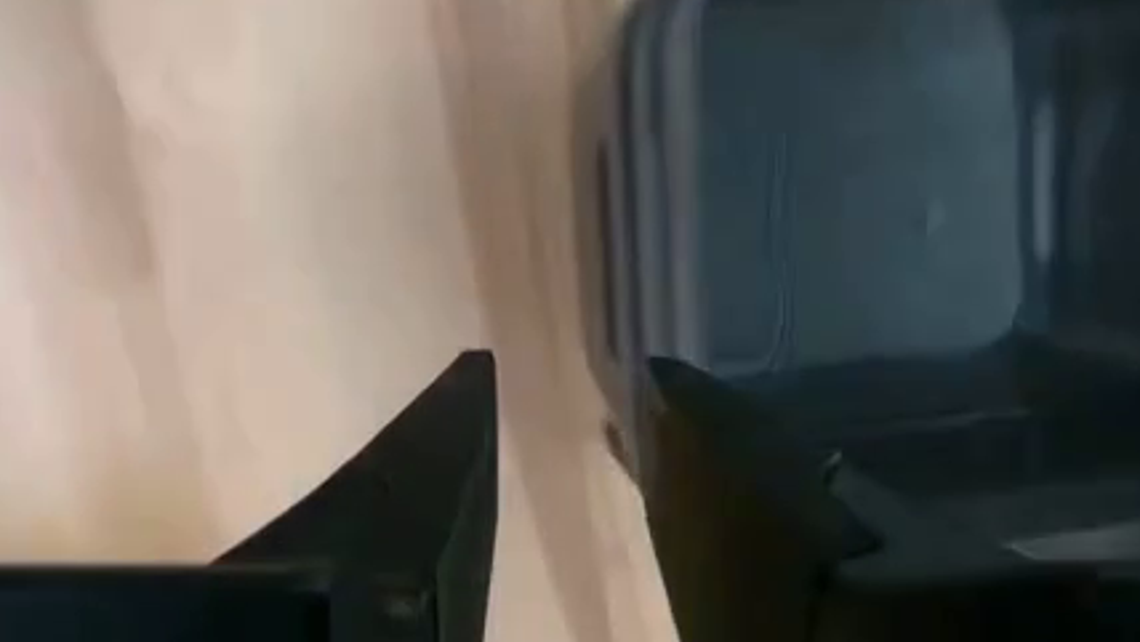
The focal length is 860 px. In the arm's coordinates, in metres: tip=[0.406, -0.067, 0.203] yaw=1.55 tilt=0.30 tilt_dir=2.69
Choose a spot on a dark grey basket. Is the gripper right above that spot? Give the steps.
Dark grey basket: at (901, 150)
Going straight down, the gripper lands at: (450, 234)
Offset right in the image ≈ 0.153 m
Offset up in the image ≈ 0.031 m
Image right, in the arm's axes = (cos(yaw), sin(yaw)) = (cos(1.55), sin(1.55)) = (0.021, 1.000)
Image up, in the arm's axes = (-sin(yaw), cos(yaw)) = (-1.000, 0.021)
Move = offset right · image right + offset up · image up = 0.153 · (0.021, 1.000) + 0.031 · (-1.000, 0.021) = (-0.028, 0.154) m
Target = tip + move = (0.406, -0.067) + (-0.028, 0.154) = (0.378, 0.087) m
Distance to move = √((-0.028)² + 0.154²) = 0.157 m
Lined up (within 0.02 m)? 0.157 ≥ 0.02, so no
